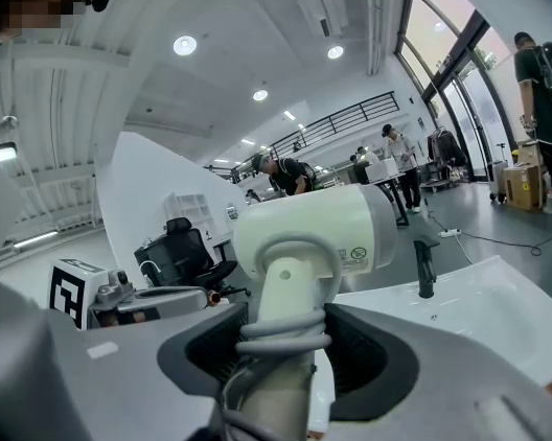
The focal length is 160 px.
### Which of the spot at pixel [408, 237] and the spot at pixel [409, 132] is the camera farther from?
The spot at pixel [409, 132].

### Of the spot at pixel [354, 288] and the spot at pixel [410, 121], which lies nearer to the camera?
The spot at pixel [354, 288].

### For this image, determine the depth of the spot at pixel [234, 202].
Approximately 16.4 ft.

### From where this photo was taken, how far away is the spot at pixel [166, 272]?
Approximately 5.7 ft.

